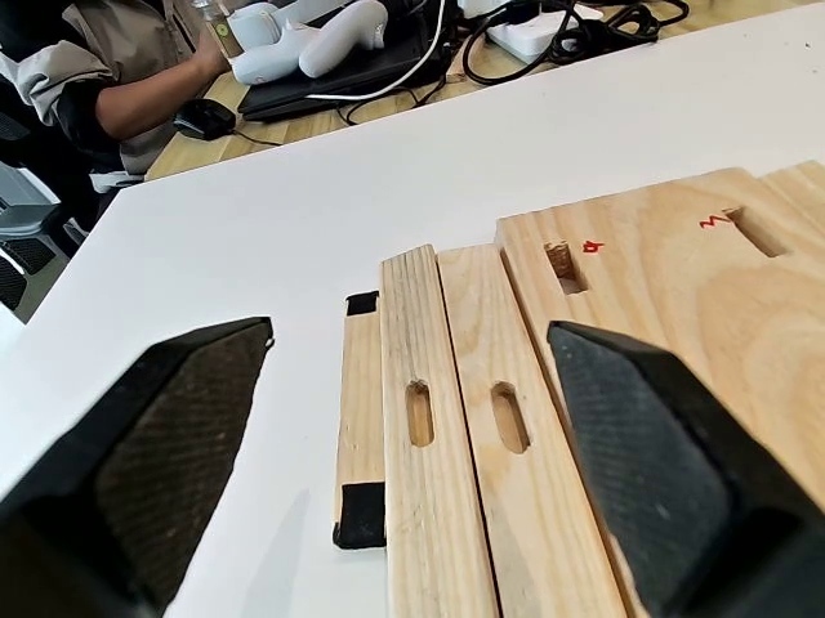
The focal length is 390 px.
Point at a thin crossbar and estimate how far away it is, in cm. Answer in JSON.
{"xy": [362, 424], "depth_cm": 17.4}
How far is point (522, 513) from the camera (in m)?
0.14
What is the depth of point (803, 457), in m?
0.12
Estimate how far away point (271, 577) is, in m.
0.16
